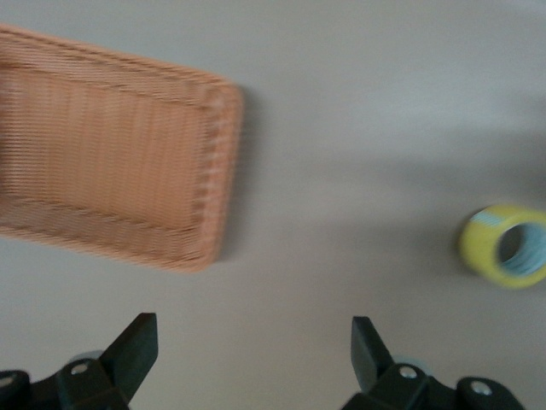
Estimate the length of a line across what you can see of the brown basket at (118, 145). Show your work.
True size ≈ 24.4 cm
Edges: (86, 250), (126, 55)
Size in the image = √((126 - 86)² + (250 - 55)²) = 199 px
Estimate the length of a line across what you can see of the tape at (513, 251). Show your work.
True size ≈ 11.1 cm
Edges: (502, 205), (502, 285)
Size in the image = 285 - 205 = 80 px
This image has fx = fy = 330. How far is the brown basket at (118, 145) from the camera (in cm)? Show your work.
Depth = focal length × true size / size in the image = 330 × 24.4 / 199 = 40.5 cm
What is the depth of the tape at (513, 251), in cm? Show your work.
Depth = focal length × true size / size in the image = 330 × 11.1 / 80 = 45.8 cm
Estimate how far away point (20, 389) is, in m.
0.095
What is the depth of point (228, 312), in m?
0.506
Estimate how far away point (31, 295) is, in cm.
49.3
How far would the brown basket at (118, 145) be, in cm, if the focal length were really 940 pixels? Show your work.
Depth = focal length × true size / size in the image = 940 × 24.4 / 199 = 115.3 cm
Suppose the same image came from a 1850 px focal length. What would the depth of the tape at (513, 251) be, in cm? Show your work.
Depth = focal length × true size / size in the image = 1850 × 11.1 / 80 = 256.7 cm
